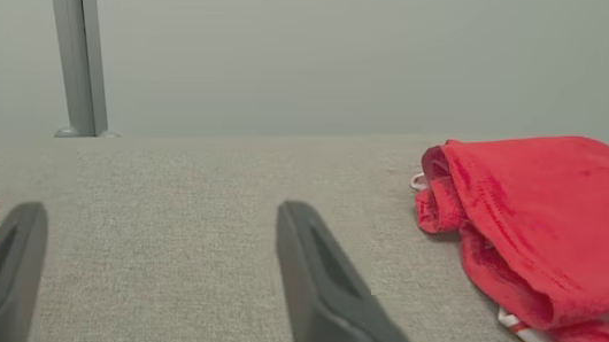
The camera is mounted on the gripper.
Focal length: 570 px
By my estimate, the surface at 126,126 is 77.1 cm from the camera.
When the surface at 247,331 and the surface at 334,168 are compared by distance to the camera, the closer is the surface at 247,331.
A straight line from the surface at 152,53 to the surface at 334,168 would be 40.6 cm long.
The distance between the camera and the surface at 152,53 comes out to 72.9 cm.
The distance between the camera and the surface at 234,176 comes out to 39.6 cm.
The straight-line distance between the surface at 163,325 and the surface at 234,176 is 16.1 cm.
